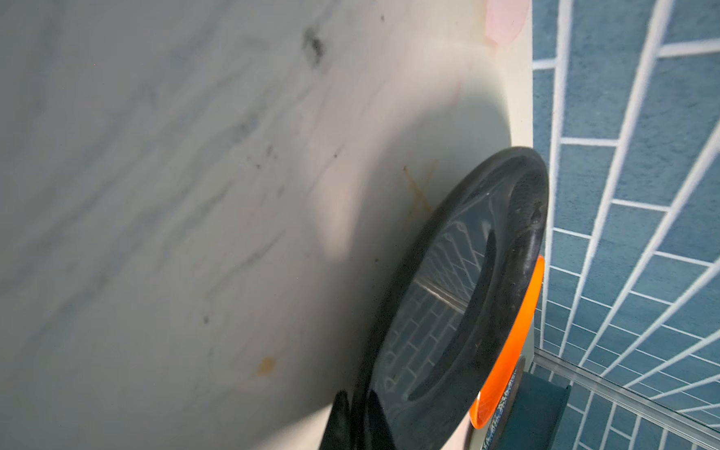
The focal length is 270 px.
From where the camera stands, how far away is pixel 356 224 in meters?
0.08

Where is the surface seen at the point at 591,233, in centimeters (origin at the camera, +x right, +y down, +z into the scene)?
(23.9, 1.0, 28.7)

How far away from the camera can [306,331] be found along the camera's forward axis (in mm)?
77

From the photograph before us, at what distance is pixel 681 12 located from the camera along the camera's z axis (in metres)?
0.14

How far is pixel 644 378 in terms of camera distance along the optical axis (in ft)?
1.65

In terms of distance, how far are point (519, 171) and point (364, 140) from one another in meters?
0.08

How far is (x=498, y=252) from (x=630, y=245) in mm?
221

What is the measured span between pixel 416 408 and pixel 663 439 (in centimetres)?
83.4

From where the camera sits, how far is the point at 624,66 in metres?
0.17

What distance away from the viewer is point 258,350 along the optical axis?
0.07 m

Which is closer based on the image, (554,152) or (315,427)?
(315,427)

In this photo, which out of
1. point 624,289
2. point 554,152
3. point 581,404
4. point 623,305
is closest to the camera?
point 554,152

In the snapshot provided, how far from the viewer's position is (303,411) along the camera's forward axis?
0.275ft

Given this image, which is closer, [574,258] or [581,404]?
[574,258]

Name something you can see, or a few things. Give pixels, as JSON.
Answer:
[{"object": "black plate", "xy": [461, 294]}, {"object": "orange plate", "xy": [510, 345]}]

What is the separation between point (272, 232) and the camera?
0.06 m

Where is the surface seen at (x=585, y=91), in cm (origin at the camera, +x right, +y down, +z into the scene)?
(14.8, -8.1, 19.0)

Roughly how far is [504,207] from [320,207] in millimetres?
103
